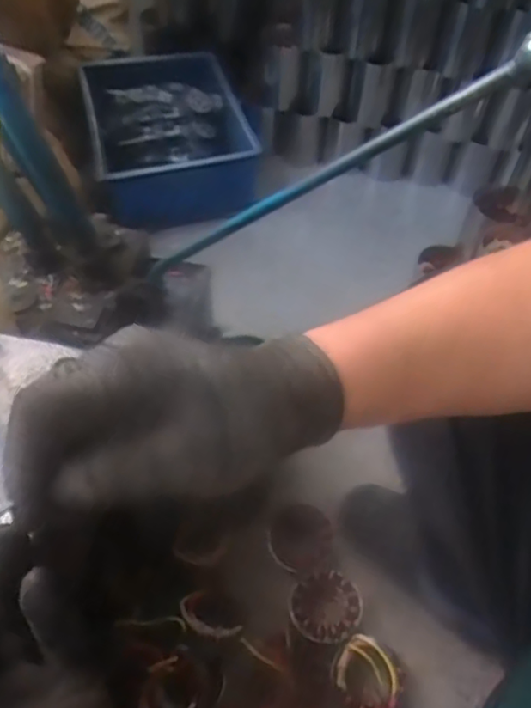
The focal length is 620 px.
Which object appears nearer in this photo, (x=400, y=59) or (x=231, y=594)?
(x=231, y=594)

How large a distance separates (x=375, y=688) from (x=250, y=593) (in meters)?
0.190

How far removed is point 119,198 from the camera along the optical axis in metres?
1.108

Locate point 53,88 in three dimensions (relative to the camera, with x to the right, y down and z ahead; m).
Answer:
(-0.396, -0.499, 1.162)

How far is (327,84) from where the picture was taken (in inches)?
44.76

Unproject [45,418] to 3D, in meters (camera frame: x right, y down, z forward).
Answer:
(-0.087, 0.025, 0.250)

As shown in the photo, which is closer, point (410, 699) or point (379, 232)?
point (410, 699)

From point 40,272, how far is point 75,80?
2.286 feet

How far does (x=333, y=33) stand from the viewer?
104.0 cm

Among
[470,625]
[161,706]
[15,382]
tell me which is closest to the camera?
[15,382]

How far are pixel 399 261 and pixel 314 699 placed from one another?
0.798 m

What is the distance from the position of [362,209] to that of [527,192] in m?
0.342

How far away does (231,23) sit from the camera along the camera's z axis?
3.969 feet

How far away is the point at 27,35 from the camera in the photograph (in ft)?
3.352

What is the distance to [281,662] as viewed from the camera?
0.728 meters

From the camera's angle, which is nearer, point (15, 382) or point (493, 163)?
point (15, 382)

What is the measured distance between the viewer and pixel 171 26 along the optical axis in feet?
4.308

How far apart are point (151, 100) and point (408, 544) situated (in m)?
0.939

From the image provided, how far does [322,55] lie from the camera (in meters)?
1.085

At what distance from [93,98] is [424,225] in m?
0.681

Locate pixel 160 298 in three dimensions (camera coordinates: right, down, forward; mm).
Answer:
(-114, -61, 680)

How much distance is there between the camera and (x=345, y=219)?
116.7cm

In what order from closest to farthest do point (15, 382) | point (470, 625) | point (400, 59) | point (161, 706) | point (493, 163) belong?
point (15, 382) → point (161, 706) → point (470, 625) → point (400, 59) → point (493, 163)
